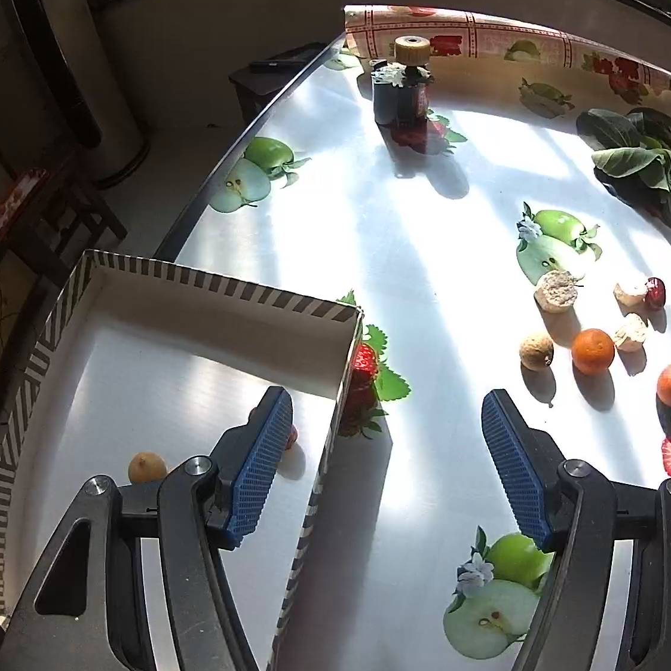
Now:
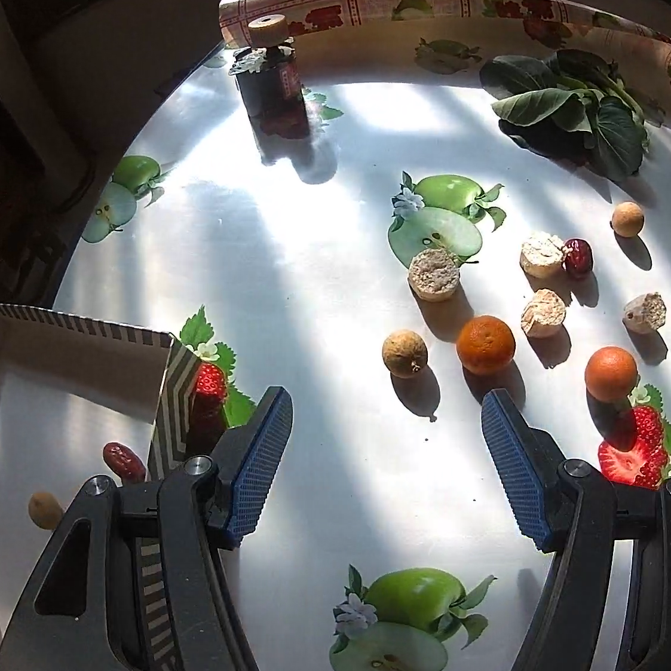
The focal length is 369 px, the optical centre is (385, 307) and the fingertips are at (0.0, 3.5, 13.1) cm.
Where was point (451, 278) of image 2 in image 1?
[571, 295]
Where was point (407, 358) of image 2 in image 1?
[543, 353]
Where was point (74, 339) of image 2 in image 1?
[203, 301]
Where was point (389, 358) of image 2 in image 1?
[528, 352]
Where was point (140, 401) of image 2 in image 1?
[291, 368]
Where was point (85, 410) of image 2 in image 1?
[214, 372]
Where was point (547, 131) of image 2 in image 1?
[631, 183]
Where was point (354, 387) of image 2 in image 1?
[488, 374]
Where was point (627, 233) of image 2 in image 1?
out of view
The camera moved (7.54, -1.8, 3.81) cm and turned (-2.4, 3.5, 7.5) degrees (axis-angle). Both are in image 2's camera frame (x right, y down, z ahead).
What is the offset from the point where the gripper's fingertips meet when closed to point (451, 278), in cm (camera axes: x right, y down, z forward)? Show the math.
Match in image 1: (571, 295)
Lens distortion: too large to triangulate
Depth by eye: about 20.1 cm
Right of the camera = (x - centre x) * depth / focal length = (451 - 385) * 20.1 / 369 = 3.6 cm
Down from the camera = (y - centre y) * depth / focal length = (278 - 307) * 20.1 / 369 = -1.6 cm
Offset = (right, down, depth) - fingertips = (3.6, -1.6, 20.1) - (0.0, 3.5, 13.1) = (3.6, -5.1, 7.0) cm
Is that point where the fingertips would close? no
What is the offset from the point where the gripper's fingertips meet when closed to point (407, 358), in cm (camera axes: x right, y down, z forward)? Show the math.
Match in image 1: (543, 353)
Lens distortion: too large to triangulate
Depth by eye: about 18.0 cm
Right of the camera = (x - centre x) * depth / focal length = (407 - 385) * 18.0 / 369 = 1.1 cm
Down from the camera = (y - centre y) * depth / focal length = (358 - 307) * 18.0 / 369 = 2.5 cm
Offset = (right, down, depth) - fingertips = (1.1, 2.5, 18.0) - (0.0, 3.5, 13.1) = (1.1, -1.0, 4.9) cm
Is that point where the fingertips would close? no
